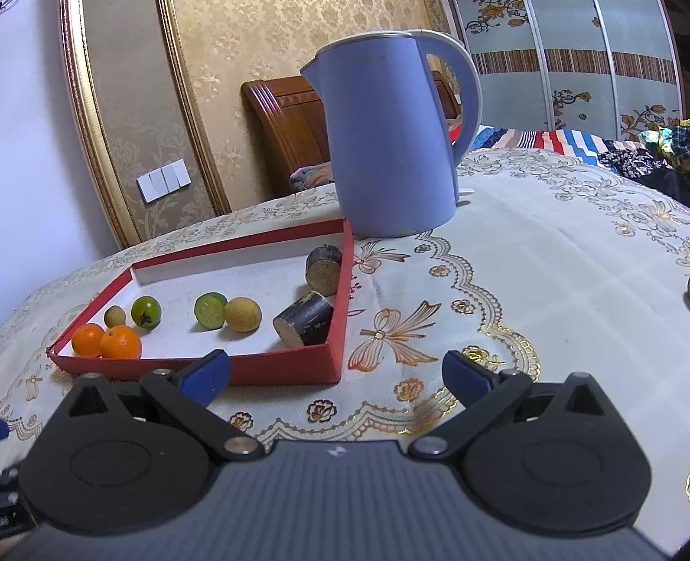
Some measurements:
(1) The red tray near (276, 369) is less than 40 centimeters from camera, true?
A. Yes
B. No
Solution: A.
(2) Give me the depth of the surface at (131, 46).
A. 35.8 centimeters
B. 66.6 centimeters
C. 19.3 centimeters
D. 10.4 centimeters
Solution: B.
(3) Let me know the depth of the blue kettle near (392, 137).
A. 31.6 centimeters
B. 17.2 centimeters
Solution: A.
